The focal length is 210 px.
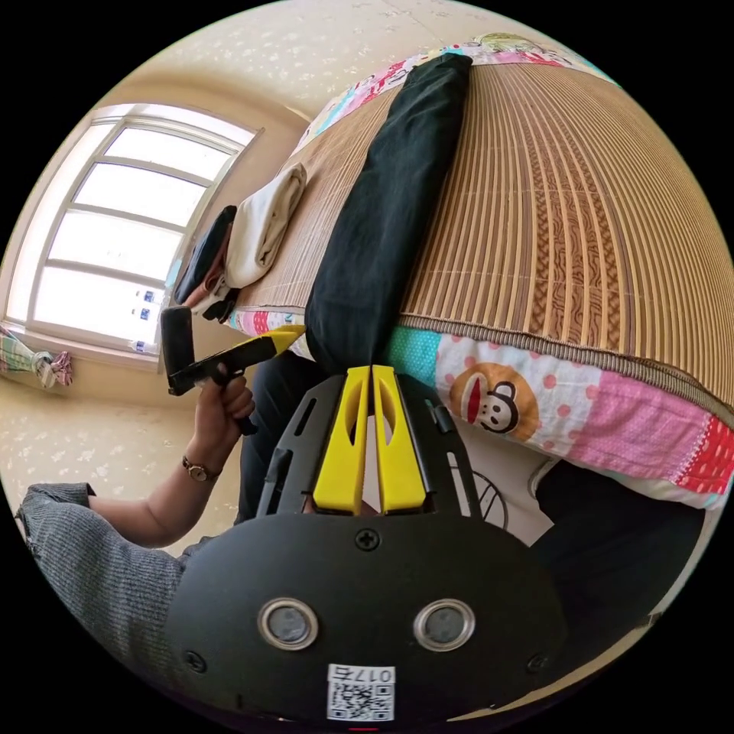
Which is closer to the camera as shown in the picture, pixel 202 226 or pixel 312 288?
pixel 312 288

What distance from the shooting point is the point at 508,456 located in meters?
0.643

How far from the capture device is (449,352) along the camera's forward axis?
6.42 inches

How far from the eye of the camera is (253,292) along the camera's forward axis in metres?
0.549

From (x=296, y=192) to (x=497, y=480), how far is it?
1.167m

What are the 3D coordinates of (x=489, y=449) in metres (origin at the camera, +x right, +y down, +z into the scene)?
(0.459, 0.280, 0.695)

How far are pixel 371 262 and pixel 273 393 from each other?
0.307 m

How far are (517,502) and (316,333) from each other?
0.861 metres

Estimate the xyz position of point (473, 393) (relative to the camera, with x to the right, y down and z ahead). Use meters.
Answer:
(0.085, 0.015, 0.158)

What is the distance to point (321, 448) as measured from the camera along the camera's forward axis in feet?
0.242

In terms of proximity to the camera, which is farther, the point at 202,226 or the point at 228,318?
the point at 202,226

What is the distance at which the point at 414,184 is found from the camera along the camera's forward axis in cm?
17.3

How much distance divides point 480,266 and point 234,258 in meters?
0.754

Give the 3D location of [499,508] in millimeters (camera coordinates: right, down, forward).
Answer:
(495, 499, 615)

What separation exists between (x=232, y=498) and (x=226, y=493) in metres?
0.045

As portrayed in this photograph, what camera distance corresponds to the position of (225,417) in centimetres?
24.1

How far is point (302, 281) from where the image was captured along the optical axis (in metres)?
0.334

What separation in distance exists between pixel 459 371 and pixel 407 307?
0.251 feet

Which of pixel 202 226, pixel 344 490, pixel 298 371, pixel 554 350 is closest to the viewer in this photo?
pixel 344 490

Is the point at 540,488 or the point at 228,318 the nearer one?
the point at 540,488

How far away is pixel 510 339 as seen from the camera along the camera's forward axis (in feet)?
0.432

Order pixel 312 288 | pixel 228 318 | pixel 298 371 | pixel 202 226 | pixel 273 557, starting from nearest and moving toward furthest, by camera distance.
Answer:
pixel 273 557
pixel 312 288
pixel 298 371
pixel 228 318
pixel 202 226

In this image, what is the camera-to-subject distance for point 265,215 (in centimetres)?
44.1
